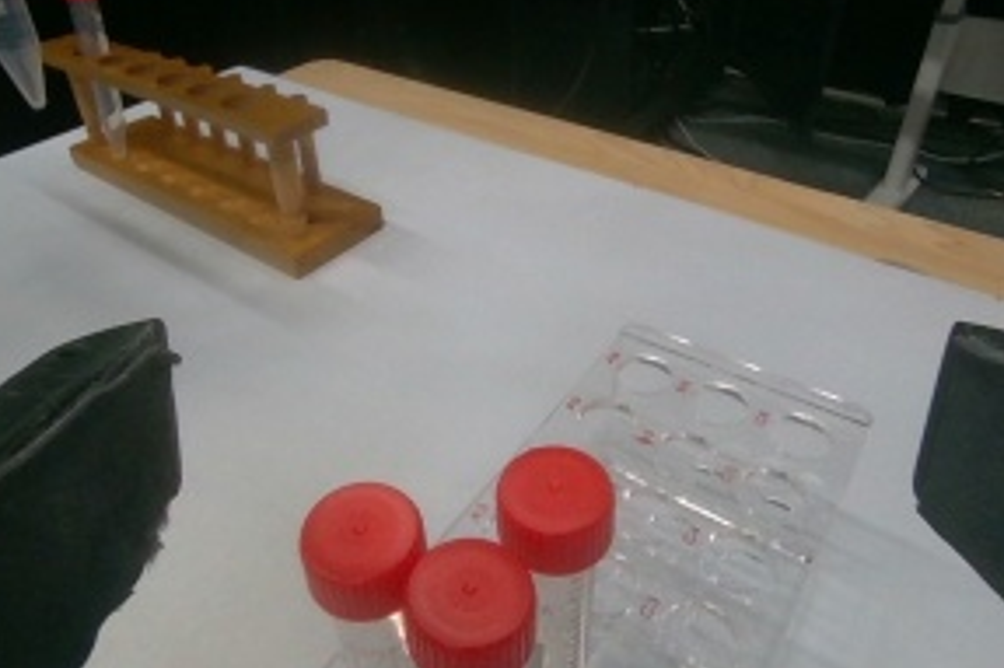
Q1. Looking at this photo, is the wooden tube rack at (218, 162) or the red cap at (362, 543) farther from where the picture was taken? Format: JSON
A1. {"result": "wooden tube rack"}

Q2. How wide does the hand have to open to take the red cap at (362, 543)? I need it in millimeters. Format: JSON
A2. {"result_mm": 19}

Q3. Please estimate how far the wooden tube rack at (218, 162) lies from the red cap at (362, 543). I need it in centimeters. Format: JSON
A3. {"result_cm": 42.2}

